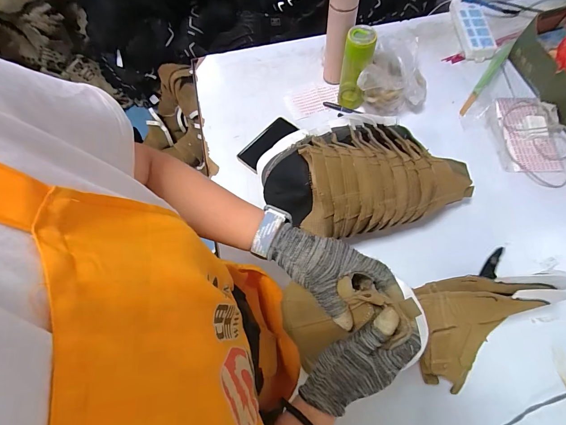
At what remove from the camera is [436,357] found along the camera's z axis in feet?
1.549

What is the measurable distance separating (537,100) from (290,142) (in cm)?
68.5

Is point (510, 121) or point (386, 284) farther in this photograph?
point (510, 121)

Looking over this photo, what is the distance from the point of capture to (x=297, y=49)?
0.948 metres

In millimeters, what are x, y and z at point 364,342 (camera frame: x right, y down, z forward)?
(92, 146, 336)

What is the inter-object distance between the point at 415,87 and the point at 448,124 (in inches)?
5.65

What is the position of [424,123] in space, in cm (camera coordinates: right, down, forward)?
(37.3, -23.4, 79.7)

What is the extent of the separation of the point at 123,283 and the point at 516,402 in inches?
26.14

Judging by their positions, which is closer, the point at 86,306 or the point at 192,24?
the point at 86,306

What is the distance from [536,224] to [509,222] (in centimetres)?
5.9

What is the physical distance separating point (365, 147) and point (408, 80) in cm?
29.6

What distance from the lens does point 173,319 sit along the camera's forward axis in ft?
0.735

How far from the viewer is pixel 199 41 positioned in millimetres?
1581

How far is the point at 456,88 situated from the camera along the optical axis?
2.766 ft

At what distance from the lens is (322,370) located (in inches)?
13.45

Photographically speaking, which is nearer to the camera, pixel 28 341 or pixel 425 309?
pixel 28 341

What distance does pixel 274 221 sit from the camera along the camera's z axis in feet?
1.236

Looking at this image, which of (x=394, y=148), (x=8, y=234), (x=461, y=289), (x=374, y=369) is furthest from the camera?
(x=394, y=148)

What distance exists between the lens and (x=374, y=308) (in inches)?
13.97

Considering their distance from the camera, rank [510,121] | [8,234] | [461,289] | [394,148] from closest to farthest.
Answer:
[8,234]
[461,289]
[394,148]
[510,121]

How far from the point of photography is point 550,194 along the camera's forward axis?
69.1 centimetres

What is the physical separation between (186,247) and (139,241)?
4.8 cm

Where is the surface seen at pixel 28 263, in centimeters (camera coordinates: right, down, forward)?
(-13.1, 2.6, 15.9)
